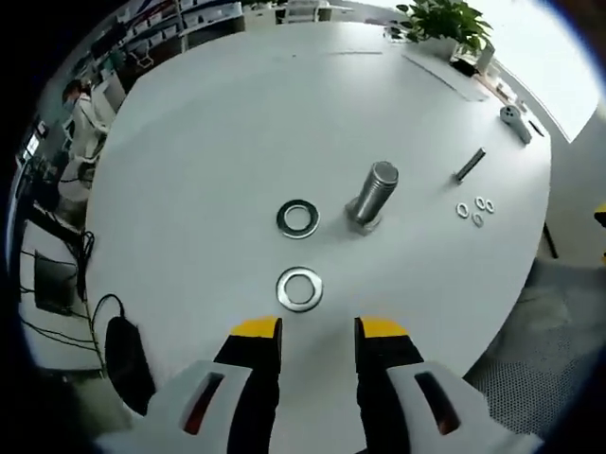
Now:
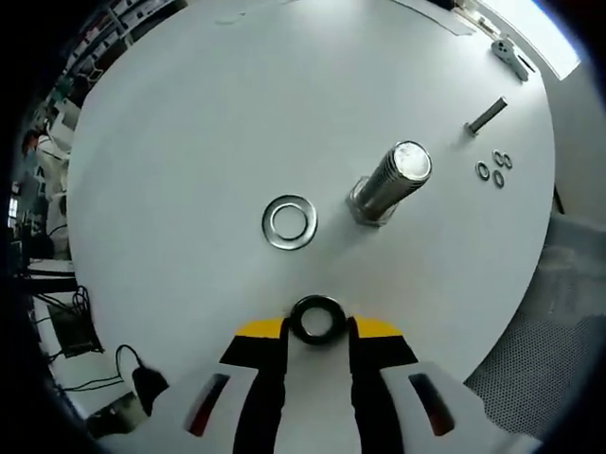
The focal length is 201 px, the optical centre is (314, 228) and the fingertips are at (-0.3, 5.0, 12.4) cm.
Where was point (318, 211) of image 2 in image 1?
[321, 214]
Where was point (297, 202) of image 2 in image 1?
[306, 206]
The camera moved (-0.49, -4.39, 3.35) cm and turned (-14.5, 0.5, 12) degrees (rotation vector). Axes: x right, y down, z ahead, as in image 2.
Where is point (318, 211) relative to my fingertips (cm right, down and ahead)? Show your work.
In image 1: (321, 214)
Lens distortion: small
Corrected for the turn = (321, 214) rotated by (14.5, -0.5, -12) degrees = (311, 160)
Disparity in y = 160 - 211 = -51 px
Pixels from centre = 160 - 228 = -68 px
Depth = (focal length × move down - pixels from centre × move ahead) / disparity = (201 × (-4.39) - (-68) × 3.35) / (-51) = (-882.39 - (-227.8)) / (-51) = -654.59 / (-51) = 12.8 cm
Right of the camera = (x - centre x) × depth / focal length = (318 - 314) × 12.8 / 201 = 0.3 cm
Down from the camera = (y - centre y) × depth / focal length = (211 - 228) × 12.8 / 201 = -1.1 cm
From the fingertips = (right, down, depth) - fingertips = (0.3, -1.1, 12.8) - (-0.3, 5.0, 12.4) = (0.6, -6.1, 0.4) cm
Between the fingers? no
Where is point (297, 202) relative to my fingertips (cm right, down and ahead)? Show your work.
In image 1: (306, 206)
Lens distortion: small
Corrected for the turn = (306, 206) rotated by (14.5, -0.5, -12) degrees = (293, 155)
Disparity in y = 155 - 202 = -47 px
Pixels from centre = 155 - 228 = -73 px
Depth = (focal length × move down - pixels from centre × move ahead) / disparity = (201 × (-4.39) - (-73) × 3.35) / (-47) = (-882.39 - (-244.55)) / (-47) = -637.84 / (-47) = 13.6 cm
Right of the camera = (x - centre x) × depth / focal length = (297 - 314) × 13.6 / 201 = -1.2 cm
Down from the camera = (y - centre y) × depth / focal length = (202 - 228) × 13.6 / 201 = -1.8 cm
From the fingertips = (right, down, depth) - fingertips = (-1.2, -1.8, 13.6) - (-0.3, 5.0, 12.4) = (-0.9, -6.8, 1.2) cm
Between the fingers? no
